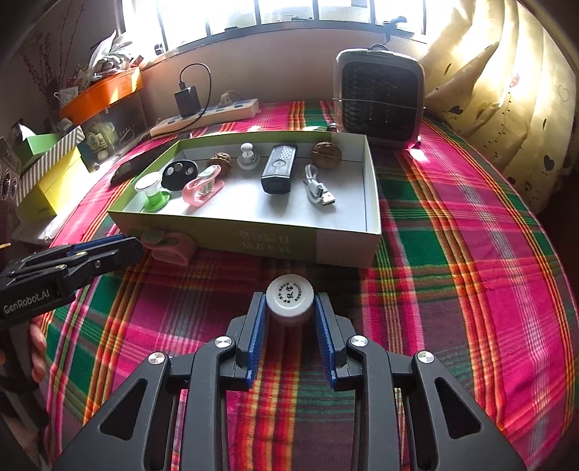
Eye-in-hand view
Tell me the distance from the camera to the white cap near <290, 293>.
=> 0.120 meters
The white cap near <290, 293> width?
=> 0.025 meters
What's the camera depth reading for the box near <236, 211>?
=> 0.195 meters
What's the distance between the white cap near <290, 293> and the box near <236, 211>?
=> 0.105 meters
